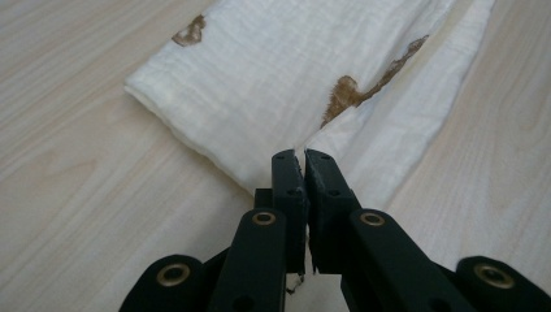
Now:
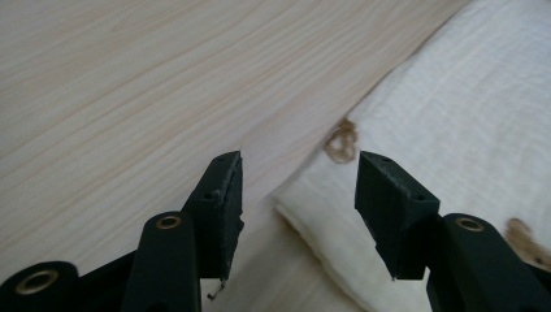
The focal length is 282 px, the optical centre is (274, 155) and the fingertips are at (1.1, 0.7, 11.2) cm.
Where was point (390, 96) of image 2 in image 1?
out of view
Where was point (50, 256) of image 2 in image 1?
out of view
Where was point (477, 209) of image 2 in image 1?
[313, 73]
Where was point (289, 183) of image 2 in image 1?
[136, 67]
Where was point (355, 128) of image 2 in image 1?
[203, 18]
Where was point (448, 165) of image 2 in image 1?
[292, 43]
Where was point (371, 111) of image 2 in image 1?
[221, 4]
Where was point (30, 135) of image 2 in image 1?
out of view
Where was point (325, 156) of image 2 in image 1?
[172, 43]
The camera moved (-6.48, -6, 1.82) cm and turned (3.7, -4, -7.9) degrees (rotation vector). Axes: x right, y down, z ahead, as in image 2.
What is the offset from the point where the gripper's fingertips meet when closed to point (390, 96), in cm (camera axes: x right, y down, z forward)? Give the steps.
Same point in image 1: out of view, so can't triangulate
Depth ≈ 17.6 cm
Right of the camera = (x - centre x) * depth / focal length = (390 - 274) * 17.6 / 282 = 7.2 cm
Down from the camera = (y - centre y) * depth / focal length = (96 - 155) * 17.6 / 282 = -3.7 cm
From the fingertips = (right, down, depth) - fingertips = (7.2, -3.7, 17.6) - (1.1, 0.7, 11.2) = (6.1, -4.4, 6.4) cm
Would the fingertips close on that exact spot? no
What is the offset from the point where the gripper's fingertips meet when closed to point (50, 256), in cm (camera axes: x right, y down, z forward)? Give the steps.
Same point in image 1: out of view, so can't triangulate
Depth ≈ 12.6 cm
Right of the camera = (x - centre x) * depth / focal length = (50 - 274) * 12.6 / 282 = -10.0 cm
Down from the camera = (y - centre y) * depth / focal length = (256 - 155) * 12.6 / 282 = 4.5 cm
From the fingertips = (right, down, depth) - fingertips = (-10.0, 4.5, 12.6) - (1.1, 0.7, 11.2) = (-11.1, 3.8, 1.4) cm
Would the fingertips close on that exact spot? no
